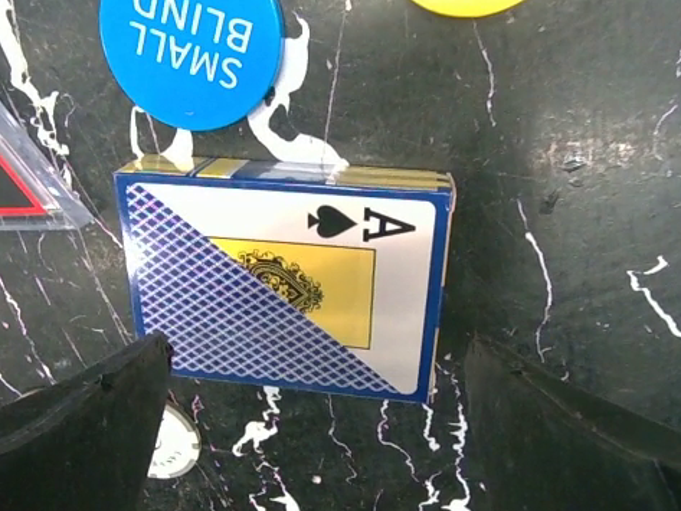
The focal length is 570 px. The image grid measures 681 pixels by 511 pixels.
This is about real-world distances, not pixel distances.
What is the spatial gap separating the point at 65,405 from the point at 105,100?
0.103 metres

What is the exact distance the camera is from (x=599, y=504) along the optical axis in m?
0.077

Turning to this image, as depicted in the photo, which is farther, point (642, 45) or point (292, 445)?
point (292, 445)

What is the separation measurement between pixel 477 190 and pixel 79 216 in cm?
12.3

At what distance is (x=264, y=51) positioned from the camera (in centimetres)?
14.8

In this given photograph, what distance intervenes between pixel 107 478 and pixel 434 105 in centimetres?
11.9

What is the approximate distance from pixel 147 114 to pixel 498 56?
0.099m

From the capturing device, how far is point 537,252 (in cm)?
16.6

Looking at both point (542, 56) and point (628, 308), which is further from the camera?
point (628, 308)

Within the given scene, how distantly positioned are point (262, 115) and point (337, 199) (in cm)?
3.6

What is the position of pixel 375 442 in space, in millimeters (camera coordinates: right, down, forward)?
(12, 67, 201)

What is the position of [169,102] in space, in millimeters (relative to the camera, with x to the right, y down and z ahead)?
(-48, -42, 157)

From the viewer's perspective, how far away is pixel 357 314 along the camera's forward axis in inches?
6.21

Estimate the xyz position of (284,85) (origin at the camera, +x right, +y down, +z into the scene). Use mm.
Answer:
(-16, -47, 157)

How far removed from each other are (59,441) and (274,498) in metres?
0.151

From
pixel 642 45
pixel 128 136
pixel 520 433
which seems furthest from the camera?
pixel 128 136

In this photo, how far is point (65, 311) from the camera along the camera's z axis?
19.6 cm

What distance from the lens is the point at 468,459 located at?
0.654 ft

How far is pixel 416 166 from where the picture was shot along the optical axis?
0.528ft

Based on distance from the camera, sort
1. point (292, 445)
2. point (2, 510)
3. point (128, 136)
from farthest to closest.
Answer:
point (292, 445) > point (128, 136) > point (2, 510)

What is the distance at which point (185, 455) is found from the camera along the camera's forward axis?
0.696ft

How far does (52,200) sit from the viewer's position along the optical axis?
6.75 inches

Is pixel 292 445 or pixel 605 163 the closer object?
pixel 605 163
